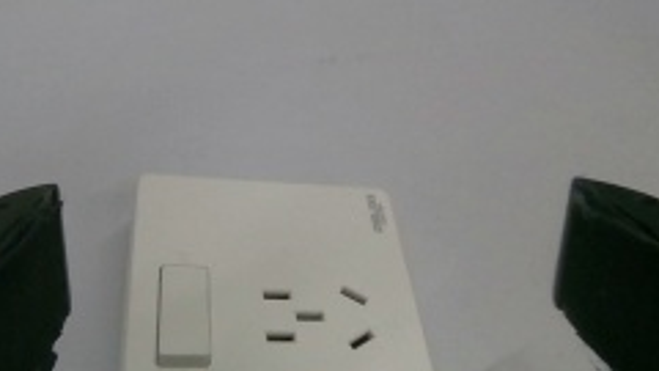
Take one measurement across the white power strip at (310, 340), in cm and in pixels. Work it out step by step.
Actual size ≈ 8.4 cm
Opposite edges: (124, 340), (424, 340)
Size in pixels = 424 - 124 = 300 px
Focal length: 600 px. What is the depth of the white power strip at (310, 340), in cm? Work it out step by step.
Depth = focal length · actual size / size in pixels = 600 · 8.4 / 300 = 16.8 cm
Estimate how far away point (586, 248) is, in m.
0.087
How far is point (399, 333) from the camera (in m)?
0.170
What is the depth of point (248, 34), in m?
0.284
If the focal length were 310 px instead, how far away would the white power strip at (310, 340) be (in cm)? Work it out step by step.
Depth = focal length · actual size / size in pixels = 310 · 8.4 / 300 = 8.7 cm
